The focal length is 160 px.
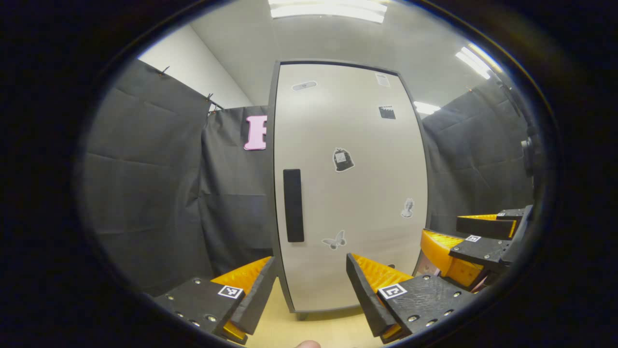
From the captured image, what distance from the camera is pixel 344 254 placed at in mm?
303

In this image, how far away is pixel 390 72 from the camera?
1.194 feet

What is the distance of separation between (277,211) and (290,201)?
38 mm

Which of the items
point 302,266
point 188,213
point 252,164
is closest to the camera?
point 302,266

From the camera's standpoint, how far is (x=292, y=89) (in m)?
0.334

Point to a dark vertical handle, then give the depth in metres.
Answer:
(292,205), 0.300 metres

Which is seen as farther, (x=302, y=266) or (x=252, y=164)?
(x=252, y=164)

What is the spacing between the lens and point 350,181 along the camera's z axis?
31.7 cm

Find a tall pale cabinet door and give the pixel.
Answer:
(352, 183)

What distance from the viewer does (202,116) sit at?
105.2 centimetres

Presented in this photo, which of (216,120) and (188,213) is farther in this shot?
(216,120)

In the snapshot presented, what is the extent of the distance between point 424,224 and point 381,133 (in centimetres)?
30.7

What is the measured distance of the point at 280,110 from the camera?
32.6 cm

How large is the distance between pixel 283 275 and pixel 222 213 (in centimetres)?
88.4

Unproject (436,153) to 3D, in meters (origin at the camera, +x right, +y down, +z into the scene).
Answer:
(1.036, -0.209, 0.921)

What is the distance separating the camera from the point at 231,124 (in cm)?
121.4

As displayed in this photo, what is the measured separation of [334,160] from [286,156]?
10.1 cm

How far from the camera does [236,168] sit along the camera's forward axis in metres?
1.093

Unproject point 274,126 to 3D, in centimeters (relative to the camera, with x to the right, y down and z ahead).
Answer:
(-7.4, -12.7, 32.1)
